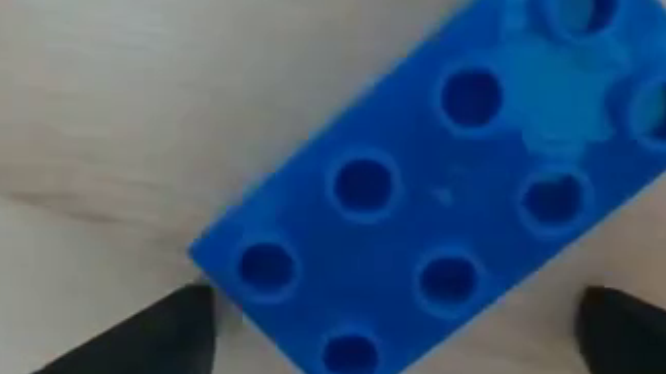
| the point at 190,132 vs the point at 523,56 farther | The point at 190,132 |
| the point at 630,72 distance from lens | 8.4cm |
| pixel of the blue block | 465,155 |
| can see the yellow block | No |
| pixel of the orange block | No orange block in view |
